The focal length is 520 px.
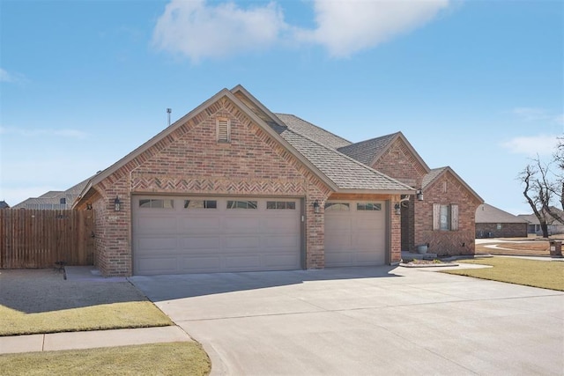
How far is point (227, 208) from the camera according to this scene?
55.2ft

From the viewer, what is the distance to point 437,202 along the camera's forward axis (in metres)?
28.4

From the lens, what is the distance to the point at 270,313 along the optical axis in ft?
33.7

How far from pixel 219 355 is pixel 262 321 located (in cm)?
227

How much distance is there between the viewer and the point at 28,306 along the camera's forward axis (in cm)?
1042

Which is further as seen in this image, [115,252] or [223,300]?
[115,252]

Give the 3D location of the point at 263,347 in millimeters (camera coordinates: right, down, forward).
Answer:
(-265, 2338, 7695)

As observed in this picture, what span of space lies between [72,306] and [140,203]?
564 centimetres

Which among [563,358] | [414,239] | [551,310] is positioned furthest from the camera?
[414,239]

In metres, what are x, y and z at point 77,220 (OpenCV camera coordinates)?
(-7.57, 1.21, 19.47)

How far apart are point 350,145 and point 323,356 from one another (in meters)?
23.6

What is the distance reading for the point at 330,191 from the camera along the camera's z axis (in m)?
17.9

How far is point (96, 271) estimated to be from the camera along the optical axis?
55.1 ft

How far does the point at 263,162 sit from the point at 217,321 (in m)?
8.36

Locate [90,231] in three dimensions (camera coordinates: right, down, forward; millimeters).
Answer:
(-7172, 1616, 19641)

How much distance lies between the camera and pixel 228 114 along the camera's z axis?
54.5ft

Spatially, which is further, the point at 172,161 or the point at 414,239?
the point at 414,239

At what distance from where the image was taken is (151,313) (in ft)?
32.3

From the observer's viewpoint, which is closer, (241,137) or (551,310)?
(551,310)

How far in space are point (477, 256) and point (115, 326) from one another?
23.9m

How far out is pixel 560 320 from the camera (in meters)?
9.95

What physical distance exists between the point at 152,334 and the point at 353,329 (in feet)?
10.8

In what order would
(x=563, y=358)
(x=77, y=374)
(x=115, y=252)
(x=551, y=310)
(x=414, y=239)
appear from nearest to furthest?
(x=77, y=374) < (x=563, y=358) < (x=551, y=310) < (x=115, y=252) < (x=414, y=239)
